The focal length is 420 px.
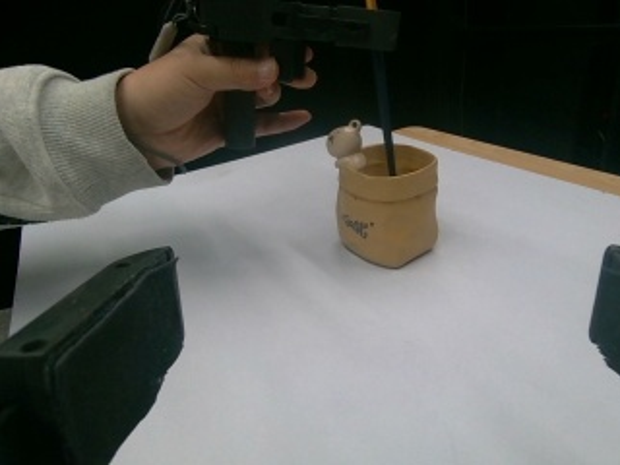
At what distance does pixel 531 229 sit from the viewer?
0.350 m

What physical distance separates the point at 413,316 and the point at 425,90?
4.249 feet

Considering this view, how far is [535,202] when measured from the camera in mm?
392

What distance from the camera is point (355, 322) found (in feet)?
0.910

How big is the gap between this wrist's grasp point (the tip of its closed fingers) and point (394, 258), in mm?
213

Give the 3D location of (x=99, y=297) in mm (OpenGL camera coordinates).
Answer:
(-33, -10, -70)

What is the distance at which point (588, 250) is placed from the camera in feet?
1.019

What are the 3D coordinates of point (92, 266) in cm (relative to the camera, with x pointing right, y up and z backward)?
(-19.1, -3.0, -38.8)

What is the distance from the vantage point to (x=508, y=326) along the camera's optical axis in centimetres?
25.3

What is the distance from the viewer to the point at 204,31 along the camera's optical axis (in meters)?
0.273

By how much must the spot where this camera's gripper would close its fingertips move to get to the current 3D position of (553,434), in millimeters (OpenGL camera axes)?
(96, -89, -76)

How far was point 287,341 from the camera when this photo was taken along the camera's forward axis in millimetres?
269

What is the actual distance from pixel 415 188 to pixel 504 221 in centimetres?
12.7

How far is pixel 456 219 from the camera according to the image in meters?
0.382

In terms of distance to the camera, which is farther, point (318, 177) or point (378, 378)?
point (318, 177)

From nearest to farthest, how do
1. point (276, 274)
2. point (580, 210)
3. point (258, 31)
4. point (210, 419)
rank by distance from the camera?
point (210, 419) → point (258, 31) → point (276, 274) → point (580, 210)

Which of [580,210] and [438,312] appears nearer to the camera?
[438,312]

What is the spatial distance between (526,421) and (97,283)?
20.4 cm

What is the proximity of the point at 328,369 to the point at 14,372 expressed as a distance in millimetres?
205

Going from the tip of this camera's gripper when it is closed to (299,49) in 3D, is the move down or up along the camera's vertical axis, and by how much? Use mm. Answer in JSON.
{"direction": "up", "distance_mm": 134}

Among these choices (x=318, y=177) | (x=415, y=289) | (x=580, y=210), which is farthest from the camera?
(x=318, y=177)

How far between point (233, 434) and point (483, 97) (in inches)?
59.20

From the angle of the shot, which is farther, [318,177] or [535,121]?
[535,121]

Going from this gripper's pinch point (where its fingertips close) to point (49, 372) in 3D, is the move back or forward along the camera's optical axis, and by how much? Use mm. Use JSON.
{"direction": "back", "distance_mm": 55}

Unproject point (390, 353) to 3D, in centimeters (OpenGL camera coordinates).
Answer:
(4.8, -7.2, -24.8)

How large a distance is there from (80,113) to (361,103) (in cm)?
109.6

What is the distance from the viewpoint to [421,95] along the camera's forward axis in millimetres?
1409
